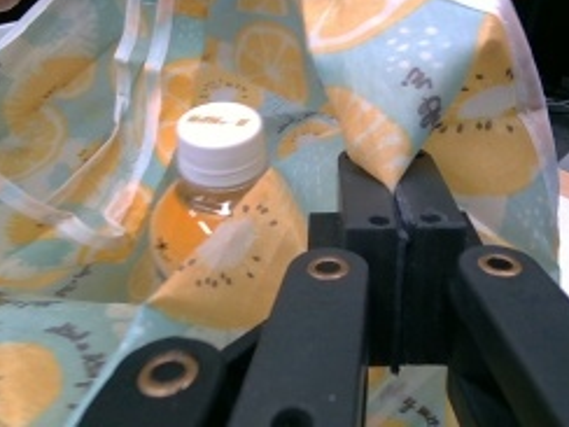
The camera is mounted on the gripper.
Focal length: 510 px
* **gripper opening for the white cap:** 2.8 cm
